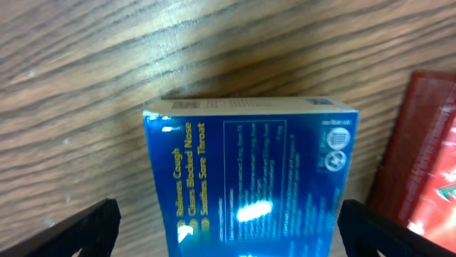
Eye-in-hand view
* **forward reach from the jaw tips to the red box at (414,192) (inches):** 0.6
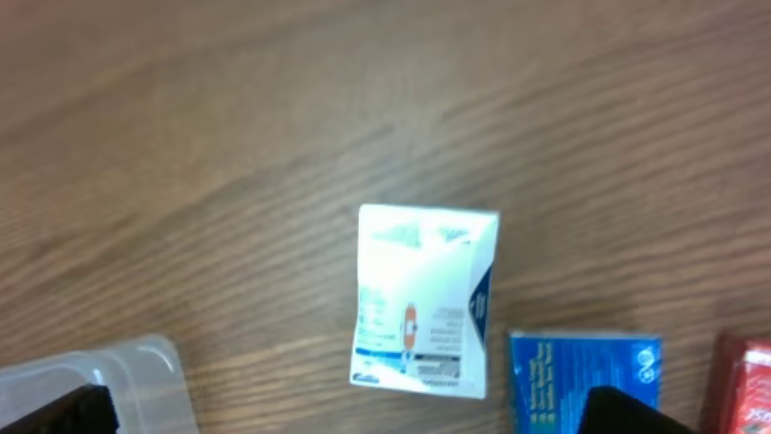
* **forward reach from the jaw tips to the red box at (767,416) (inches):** 5.3
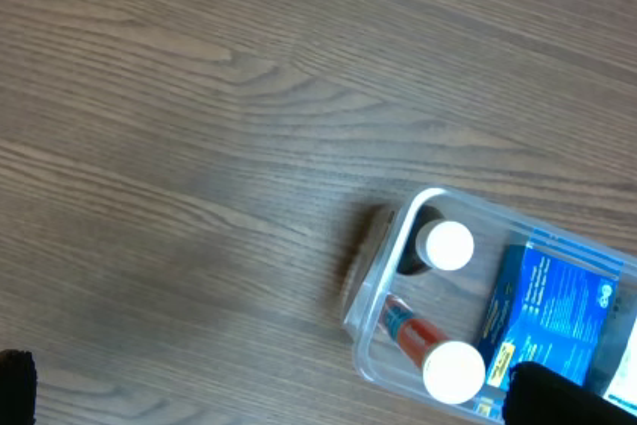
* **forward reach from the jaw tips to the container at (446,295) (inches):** 10.5
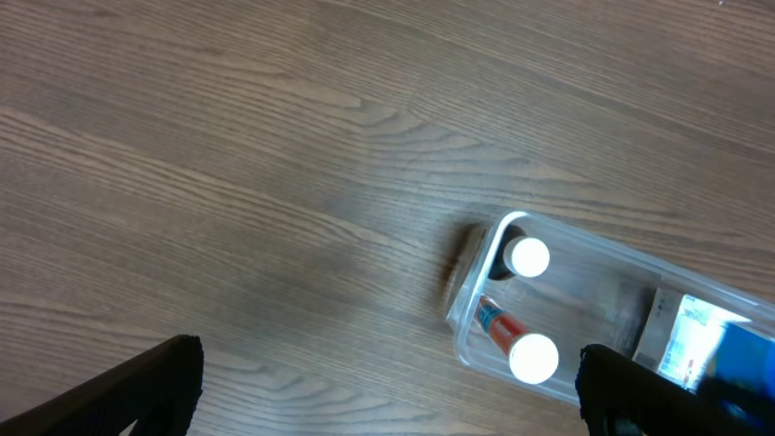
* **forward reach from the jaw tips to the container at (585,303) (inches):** 10.5
